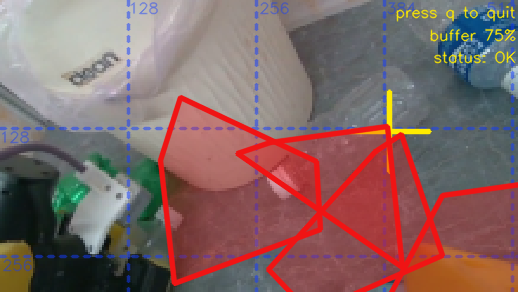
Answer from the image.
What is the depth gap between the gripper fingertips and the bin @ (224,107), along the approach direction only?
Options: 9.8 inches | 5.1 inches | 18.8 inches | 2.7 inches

9.8 inches

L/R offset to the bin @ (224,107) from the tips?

Right by 0.2 inches

